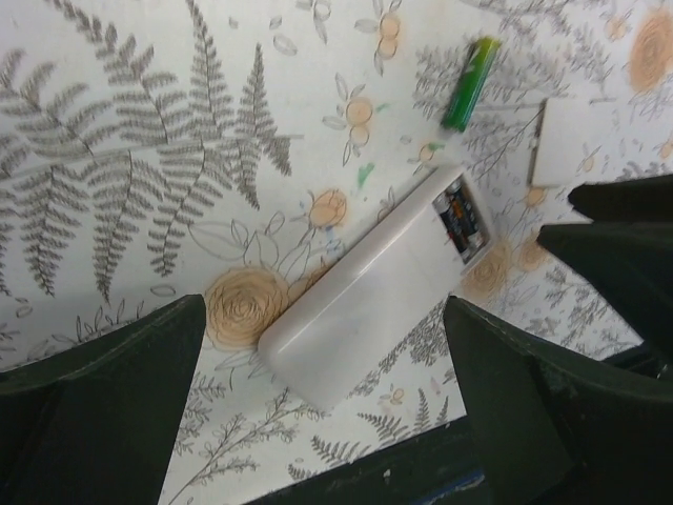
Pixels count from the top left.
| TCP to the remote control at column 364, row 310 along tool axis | 2.0 cm. |
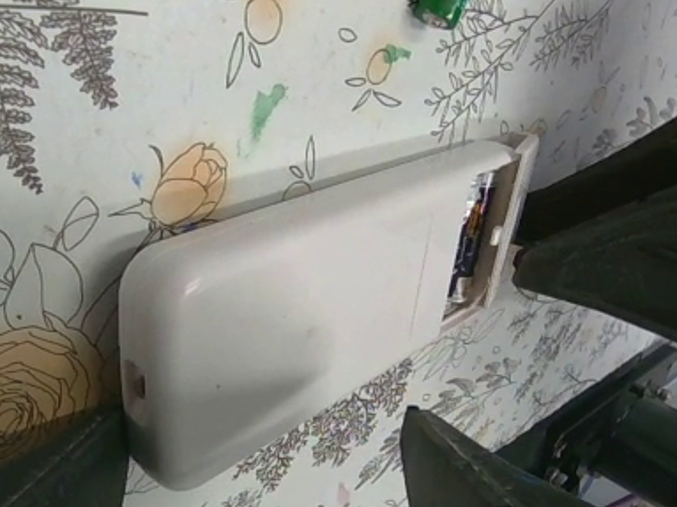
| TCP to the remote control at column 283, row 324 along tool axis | 1.3 cm. |
